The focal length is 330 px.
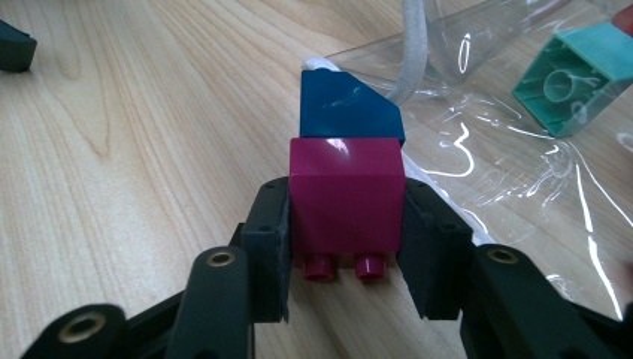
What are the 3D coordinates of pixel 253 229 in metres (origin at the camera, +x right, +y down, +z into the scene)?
(-0.013, 0.010, 0.067)

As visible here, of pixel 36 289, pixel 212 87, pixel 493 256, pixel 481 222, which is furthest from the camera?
pixel 212 87

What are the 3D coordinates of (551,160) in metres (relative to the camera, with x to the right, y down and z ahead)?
(0.099, -0.008, 0.135)

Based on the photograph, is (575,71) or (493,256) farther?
(575,71)

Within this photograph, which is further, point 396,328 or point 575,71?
point 575,71

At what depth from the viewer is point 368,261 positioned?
0.273ft

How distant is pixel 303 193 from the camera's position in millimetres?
79

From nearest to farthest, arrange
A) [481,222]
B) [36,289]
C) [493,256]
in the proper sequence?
[493,256]
[36,289]
[481,222]

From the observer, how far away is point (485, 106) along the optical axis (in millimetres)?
150

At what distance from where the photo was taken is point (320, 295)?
0.10 metres

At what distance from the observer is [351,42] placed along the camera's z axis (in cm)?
16.9

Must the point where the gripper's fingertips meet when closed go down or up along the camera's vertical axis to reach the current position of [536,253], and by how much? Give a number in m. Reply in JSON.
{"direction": "down", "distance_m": 0.019}

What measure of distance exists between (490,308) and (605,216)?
0.10 meters

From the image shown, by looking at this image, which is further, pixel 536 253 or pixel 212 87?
pixel 212 87

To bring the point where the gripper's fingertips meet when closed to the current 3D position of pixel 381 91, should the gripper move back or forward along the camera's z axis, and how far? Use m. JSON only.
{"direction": "forward", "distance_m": 0.038}

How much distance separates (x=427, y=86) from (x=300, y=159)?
10.2cm

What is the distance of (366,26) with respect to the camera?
7.01 inches

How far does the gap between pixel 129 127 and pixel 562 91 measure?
181mm

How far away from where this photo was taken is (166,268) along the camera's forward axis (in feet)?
0.34

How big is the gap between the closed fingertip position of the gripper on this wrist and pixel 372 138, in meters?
0.03

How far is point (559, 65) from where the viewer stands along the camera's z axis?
0.14m

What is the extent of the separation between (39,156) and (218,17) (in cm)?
10.7

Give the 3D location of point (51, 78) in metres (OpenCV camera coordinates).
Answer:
(-0.117, -0.044, 0.142)

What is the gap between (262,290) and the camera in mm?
70

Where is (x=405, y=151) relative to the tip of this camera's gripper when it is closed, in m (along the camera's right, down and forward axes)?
(0.027, -0.018, 0.019)

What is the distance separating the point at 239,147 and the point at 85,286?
0.07 m

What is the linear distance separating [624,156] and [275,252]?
0.16 metres
